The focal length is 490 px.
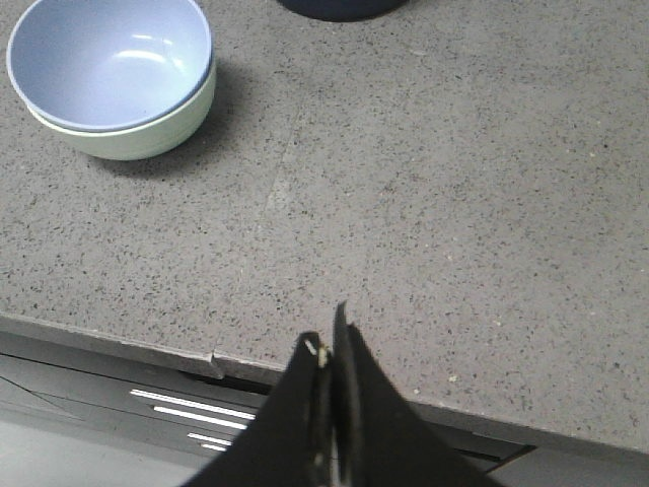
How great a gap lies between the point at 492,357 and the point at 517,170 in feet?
0.456

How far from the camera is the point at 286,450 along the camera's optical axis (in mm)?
69

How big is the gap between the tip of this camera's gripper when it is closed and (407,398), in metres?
0.172

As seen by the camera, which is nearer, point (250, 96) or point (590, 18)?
point (250, 96)

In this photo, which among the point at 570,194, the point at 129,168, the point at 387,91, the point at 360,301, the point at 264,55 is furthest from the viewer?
the point at 264,55

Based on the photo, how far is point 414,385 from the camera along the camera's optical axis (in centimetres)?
27.6

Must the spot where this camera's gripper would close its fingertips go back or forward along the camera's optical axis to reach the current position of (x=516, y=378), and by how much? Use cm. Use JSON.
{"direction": "forward", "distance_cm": 15.8}

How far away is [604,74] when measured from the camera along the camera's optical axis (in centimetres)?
39.7

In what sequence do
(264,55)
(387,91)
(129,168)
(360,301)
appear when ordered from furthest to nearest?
(264,55)
(387,91)
(129,168)
(360,301)

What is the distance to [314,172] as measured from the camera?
1.178 feet

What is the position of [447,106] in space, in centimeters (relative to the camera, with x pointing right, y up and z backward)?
(9.3, 9.9, -38.8)

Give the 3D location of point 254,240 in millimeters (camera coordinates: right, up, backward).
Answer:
(-50, -5, -331)

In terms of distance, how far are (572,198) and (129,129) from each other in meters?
0.295

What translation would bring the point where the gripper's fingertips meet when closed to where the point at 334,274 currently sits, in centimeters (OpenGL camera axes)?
(0.3, 0.5, -19.8)

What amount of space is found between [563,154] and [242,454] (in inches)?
13.76

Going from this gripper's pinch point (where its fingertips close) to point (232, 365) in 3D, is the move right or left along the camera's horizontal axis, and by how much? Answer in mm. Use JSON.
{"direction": "left", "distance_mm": 57}

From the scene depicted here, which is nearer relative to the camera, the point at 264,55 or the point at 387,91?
the point at 387,91

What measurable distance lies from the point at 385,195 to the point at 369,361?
0.256 m

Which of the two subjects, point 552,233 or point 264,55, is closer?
point 552,233

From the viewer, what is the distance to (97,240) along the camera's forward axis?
338 millimetres

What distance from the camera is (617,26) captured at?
42.8 centimetres

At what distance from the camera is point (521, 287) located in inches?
11.96

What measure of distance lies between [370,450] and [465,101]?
14.25 inches

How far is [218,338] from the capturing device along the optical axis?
0.296m

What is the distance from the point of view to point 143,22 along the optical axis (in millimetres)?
395

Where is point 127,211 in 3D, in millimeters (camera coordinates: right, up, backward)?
(-141, 15, -350)

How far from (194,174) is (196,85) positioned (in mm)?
65
